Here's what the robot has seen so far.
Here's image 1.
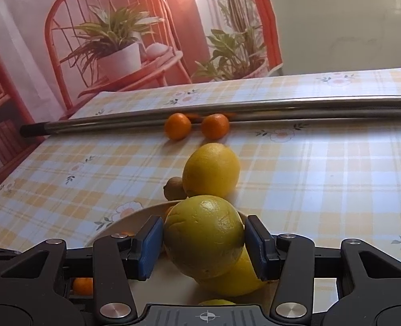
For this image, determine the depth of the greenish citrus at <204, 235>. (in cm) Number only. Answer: 12.5
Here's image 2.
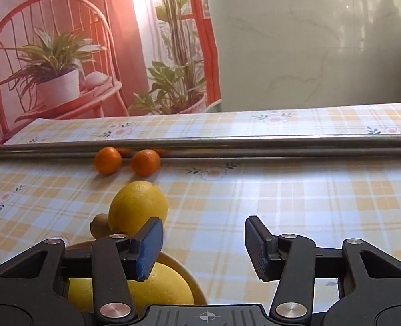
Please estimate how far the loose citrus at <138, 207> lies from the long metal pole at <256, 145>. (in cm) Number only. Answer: 17.3
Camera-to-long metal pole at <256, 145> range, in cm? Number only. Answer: 36.6
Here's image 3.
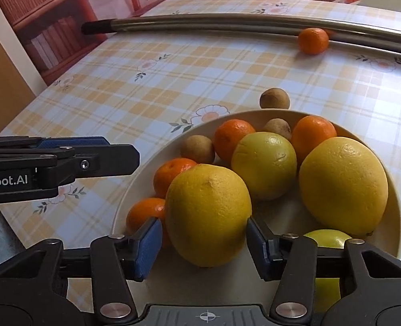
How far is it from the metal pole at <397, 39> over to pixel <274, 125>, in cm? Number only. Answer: 20.8
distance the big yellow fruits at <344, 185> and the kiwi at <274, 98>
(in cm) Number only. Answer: 12.7
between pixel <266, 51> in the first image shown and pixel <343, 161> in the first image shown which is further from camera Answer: pixel <266, 51> in the first image shown
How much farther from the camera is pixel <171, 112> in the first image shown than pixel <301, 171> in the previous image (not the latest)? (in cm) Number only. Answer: 11.0
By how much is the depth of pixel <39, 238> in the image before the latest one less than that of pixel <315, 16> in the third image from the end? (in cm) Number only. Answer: 87.6
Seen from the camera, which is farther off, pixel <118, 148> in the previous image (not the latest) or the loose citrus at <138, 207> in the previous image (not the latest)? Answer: pixel <118, 148> in the previous image (not the latest)
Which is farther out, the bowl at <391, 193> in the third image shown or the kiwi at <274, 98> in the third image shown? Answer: kiwi
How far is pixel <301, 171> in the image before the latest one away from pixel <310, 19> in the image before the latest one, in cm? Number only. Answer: 115.1
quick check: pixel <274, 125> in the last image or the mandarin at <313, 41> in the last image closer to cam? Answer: pixel <274, 125> in the last image
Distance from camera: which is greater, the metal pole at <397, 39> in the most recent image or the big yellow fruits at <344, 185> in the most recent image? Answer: metal pole
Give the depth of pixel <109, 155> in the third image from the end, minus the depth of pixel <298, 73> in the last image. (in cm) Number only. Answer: 14.5
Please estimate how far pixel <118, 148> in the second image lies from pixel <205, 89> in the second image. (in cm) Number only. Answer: 89.0
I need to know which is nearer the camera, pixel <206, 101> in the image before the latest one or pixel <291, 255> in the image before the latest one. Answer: pixel <291, 255> in the image before the latest one
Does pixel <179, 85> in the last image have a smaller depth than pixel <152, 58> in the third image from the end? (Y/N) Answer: Y
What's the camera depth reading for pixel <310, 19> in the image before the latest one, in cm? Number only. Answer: 119.5
